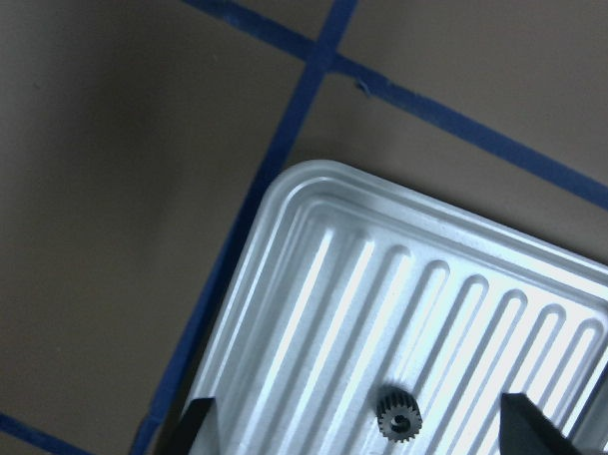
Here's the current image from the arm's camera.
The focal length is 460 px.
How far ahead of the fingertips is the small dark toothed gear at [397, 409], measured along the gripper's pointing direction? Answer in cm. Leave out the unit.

5.8

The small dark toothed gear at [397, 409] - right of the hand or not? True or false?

true

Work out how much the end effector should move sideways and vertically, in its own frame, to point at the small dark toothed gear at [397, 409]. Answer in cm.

right by 2.4, then down by 3.0

